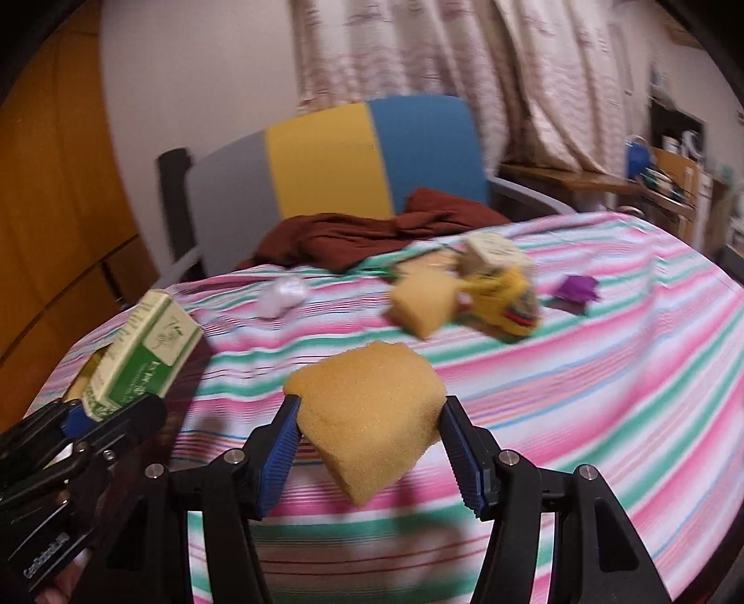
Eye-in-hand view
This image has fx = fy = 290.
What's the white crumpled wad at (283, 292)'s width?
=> 40 millimetres
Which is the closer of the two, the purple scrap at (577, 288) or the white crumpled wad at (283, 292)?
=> the purple scrap
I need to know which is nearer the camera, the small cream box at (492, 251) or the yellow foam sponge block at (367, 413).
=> the yellow foam sponge block
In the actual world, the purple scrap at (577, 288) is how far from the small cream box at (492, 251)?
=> 104 millimetres
